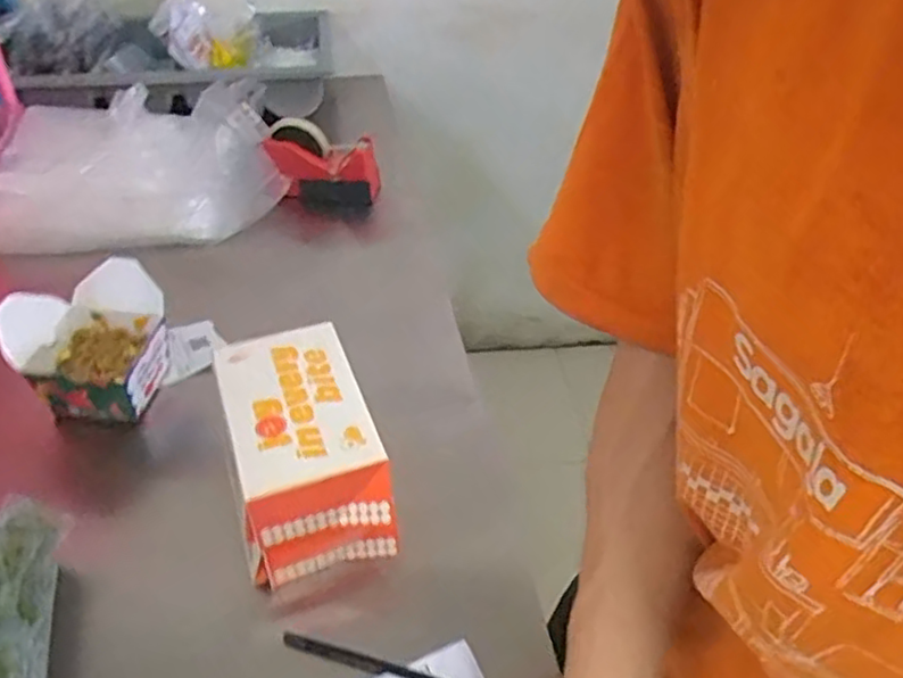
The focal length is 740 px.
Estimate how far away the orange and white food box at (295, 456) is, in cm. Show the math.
Edges: (285, 331), (327, 569)
Real span ≈ 20.8 cm
Span in the image = √((327 − 285)² + (569 − 331)²) = 242 px
Distance = focal length × real span ÷ span in the image = 740 × 20.8 ÷ 242 = 63.6 cm
